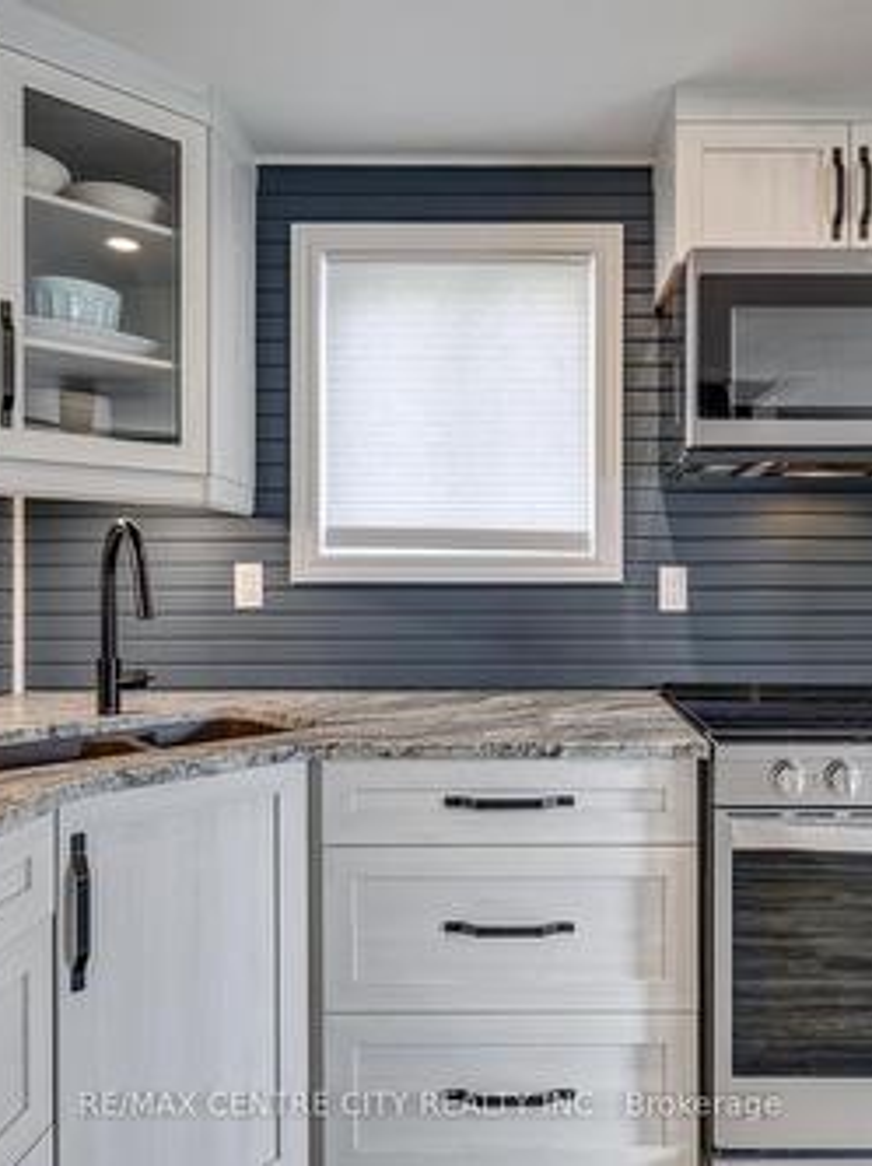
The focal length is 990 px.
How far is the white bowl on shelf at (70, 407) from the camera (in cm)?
201.2
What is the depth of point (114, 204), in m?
2.096
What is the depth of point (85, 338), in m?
2.031
